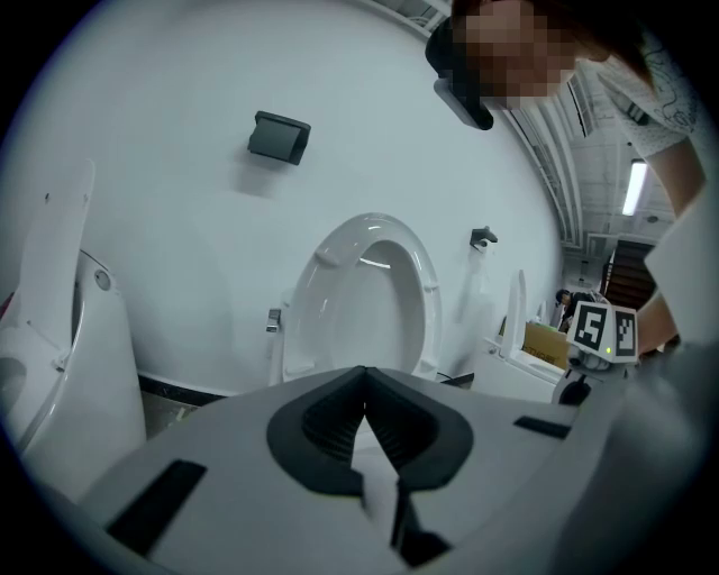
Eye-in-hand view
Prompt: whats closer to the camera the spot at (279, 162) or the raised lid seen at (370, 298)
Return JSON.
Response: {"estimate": "raised lid seen at (370, 298)"}

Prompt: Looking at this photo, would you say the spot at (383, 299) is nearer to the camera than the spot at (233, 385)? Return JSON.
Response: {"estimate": true}

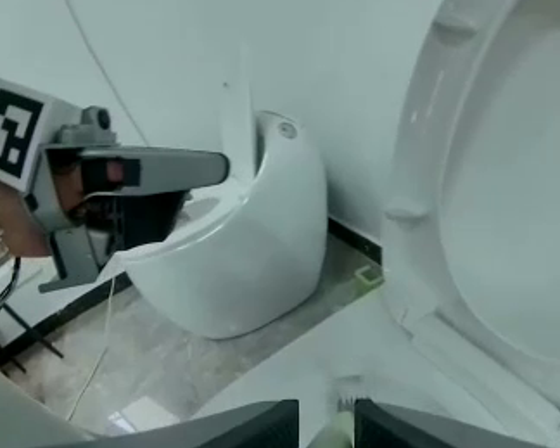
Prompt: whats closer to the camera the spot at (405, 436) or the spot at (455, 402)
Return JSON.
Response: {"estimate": "spot at (405, 436)"}

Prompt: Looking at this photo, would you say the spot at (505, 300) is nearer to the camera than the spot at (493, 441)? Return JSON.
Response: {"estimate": false}

